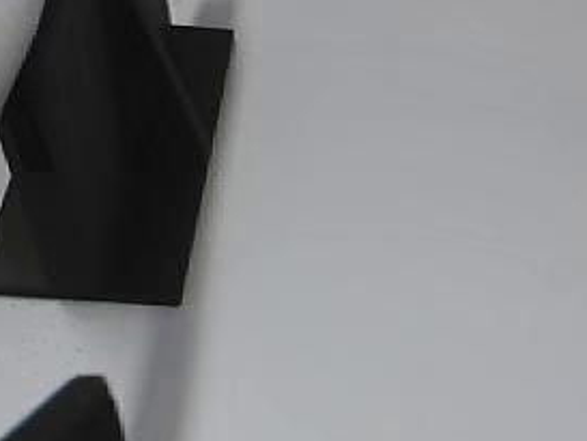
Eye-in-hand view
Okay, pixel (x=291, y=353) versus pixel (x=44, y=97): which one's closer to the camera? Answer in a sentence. Pretty sure it's pixel (x=44, y=97).
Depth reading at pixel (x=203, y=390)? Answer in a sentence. It's about 39.0cm away.
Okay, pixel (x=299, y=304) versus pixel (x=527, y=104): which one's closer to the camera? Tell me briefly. Pixel (x=299, y=304), I think.
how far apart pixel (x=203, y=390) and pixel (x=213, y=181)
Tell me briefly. Just about 10.1cm.
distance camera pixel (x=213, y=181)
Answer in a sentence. I'd estimate 45.3cm.
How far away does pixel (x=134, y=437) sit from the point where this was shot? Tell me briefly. 37.9cm, roughly.
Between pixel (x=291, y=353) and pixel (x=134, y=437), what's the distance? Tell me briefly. Roughly 6.4cm.
